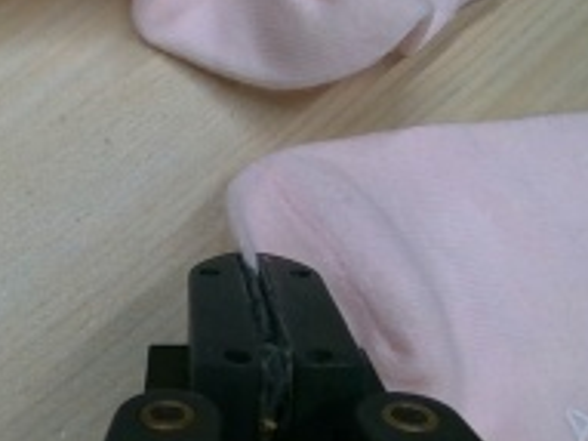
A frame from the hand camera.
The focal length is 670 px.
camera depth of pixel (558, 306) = 5.1 in
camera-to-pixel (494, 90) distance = 5.7 in
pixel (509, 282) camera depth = 5.1 in
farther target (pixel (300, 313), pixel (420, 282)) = pixel (420, 282)
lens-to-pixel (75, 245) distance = 4.7 in
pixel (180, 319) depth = 4.6 in
